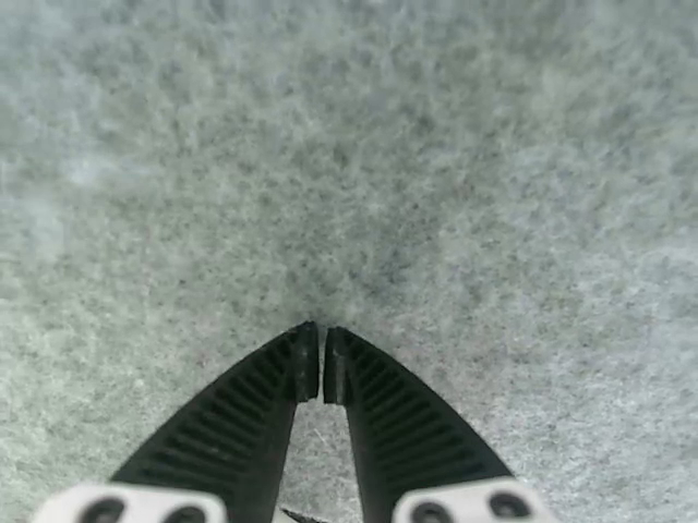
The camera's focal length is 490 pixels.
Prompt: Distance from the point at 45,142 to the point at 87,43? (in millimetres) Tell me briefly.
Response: Looks like 24 mm.

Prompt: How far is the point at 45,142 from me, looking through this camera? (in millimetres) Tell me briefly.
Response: 103 mm or so.

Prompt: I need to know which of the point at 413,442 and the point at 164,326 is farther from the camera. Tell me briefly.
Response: My answer is the point at 164,326.

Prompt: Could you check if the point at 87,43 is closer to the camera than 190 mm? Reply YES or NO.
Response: YES

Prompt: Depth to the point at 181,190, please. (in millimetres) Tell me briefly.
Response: It's roughly 107 mm from the lens.

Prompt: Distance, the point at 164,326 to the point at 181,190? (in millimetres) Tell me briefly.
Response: 38 mm

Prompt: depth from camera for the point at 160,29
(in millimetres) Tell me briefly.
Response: 91 mm from the camera.

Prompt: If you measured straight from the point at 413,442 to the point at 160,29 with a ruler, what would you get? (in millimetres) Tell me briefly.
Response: Just about 89 mm.

